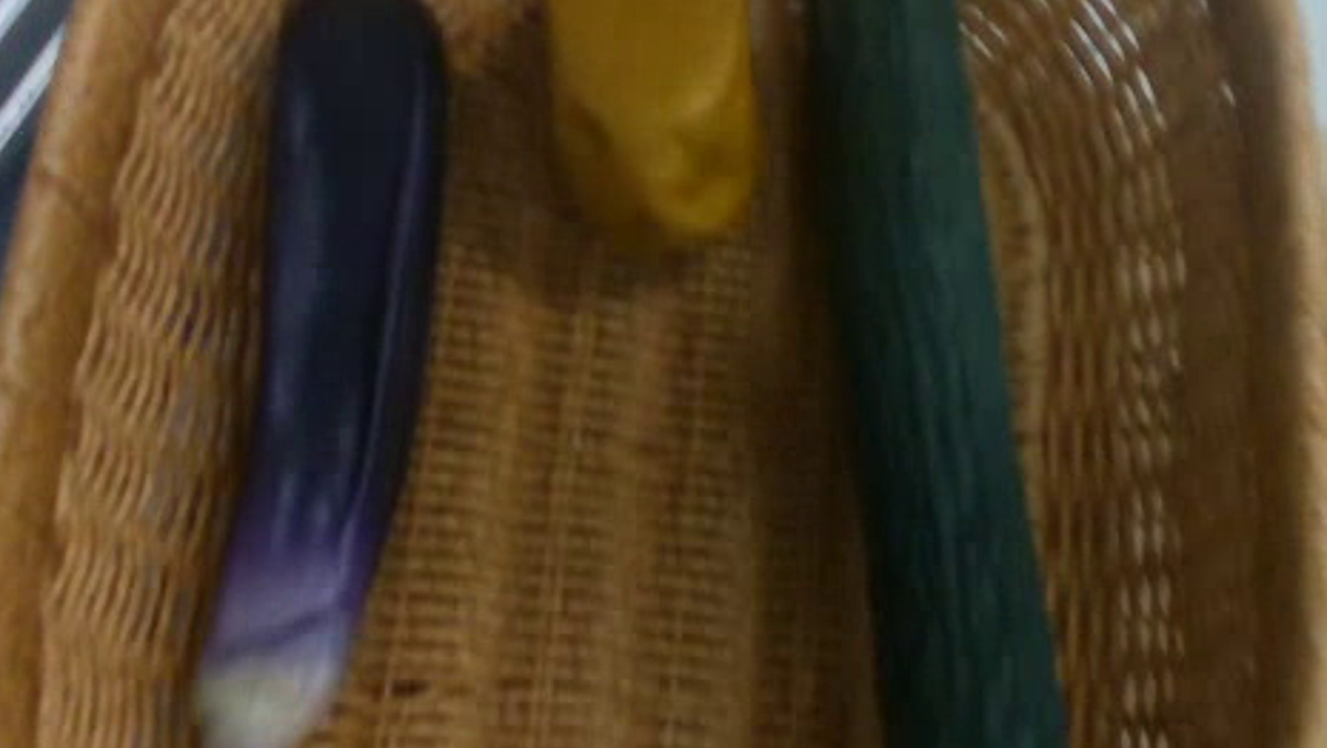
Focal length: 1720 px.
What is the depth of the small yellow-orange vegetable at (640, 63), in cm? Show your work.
Physical size ≈ 4.5 cm
Opposite edges: (549, 70), (751, 55)
Size in pixels = √((751 - 549)² + (70 - 55)²) = 203 px
Depth = focal length × physical size / size in pixels = 1720 × 4.5 / 203 = 38.1 cm
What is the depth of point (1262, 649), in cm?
33.8
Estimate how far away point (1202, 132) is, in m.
0.396
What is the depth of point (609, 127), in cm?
37.5
